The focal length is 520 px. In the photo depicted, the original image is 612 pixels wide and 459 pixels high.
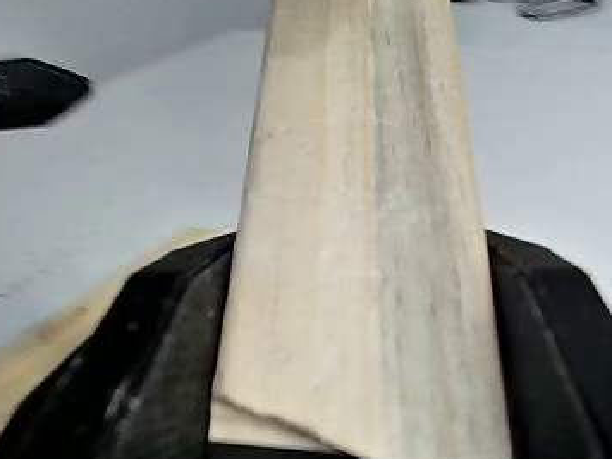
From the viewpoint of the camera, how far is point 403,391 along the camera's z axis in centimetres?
6.7

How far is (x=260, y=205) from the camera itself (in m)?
0.087

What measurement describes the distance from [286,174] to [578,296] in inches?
1.96

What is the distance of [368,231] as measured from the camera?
81 mm

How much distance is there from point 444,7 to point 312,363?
0.077 metres

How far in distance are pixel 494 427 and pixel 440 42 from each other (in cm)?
7.1

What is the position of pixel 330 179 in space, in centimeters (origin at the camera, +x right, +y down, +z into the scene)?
(0.4, -0.8, 8.7)

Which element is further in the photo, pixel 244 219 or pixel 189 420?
pixel 244 219

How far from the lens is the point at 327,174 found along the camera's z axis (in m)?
0.088

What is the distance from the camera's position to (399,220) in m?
0.081

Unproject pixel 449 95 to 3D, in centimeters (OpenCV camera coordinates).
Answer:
(2.6, -2.5, 9.3)

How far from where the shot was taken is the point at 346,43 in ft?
0.330

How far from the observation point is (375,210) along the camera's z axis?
8.2 cm

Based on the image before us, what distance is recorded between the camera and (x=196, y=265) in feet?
0.250

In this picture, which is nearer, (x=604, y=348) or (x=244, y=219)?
(x=604, y=348)

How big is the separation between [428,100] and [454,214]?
2.4 centimetres

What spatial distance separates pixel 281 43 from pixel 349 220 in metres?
0.043

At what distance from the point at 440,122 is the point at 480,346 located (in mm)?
41

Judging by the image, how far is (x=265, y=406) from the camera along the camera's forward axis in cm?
7.0

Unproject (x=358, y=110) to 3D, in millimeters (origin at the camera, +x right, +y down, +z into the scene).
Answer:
(9, -21, 93)
